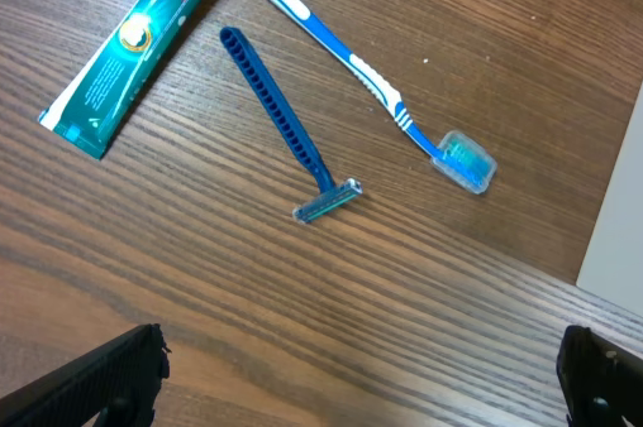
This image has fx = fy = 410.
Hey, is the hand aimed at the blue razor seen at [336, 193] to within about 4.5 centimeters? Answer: yes
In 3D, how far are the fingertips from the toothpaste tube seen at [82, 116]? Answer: 20.5 centimeters
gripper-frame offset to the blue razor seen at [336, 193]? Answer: 1.5 centimeters left, 2.4 centimeters down and 13.4 centimeters forward
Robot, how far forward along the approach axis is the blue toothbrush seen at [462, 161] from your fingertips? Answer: 15.4 centimeters
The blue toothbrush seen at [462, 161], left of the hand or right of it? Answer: right
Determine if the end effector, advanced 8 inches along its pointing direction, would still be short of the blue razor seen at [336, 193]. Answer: no
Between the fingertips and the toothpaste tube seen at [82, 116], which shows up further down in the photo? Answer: the fingertips
